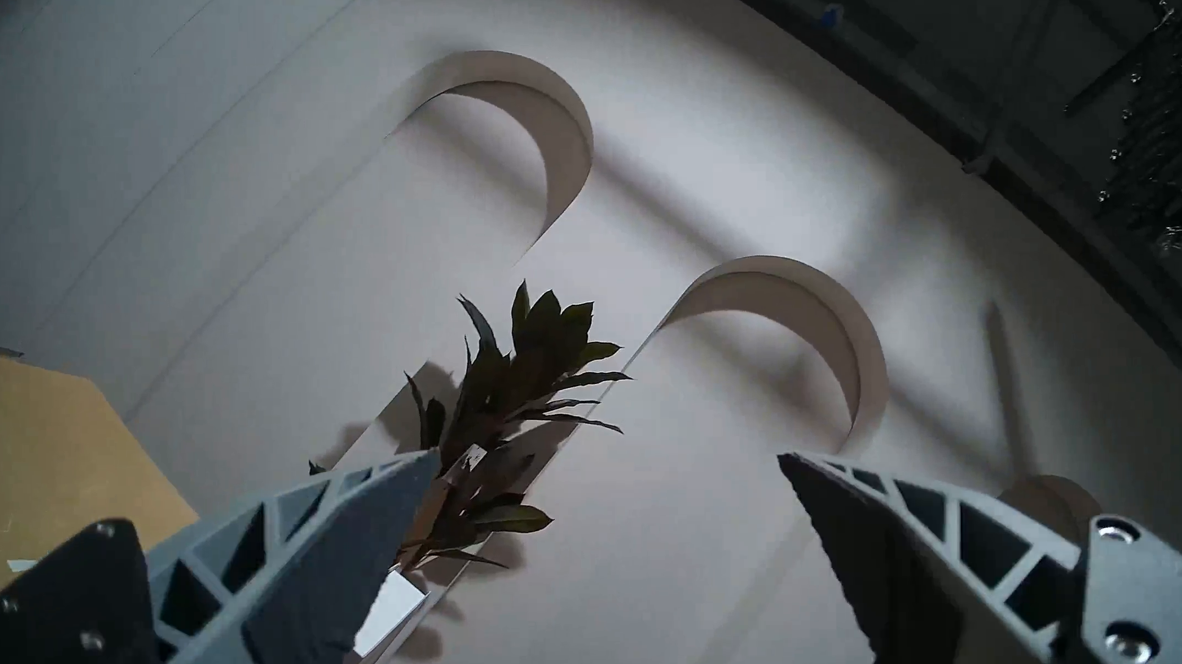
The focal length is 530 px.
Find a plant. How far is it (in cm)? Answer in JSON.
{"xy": [509, 390], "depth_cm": 141.3}
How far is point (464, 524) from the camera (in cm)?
145.2
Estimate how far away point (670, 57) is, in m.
2.01
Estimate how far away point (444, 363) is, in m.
1.66
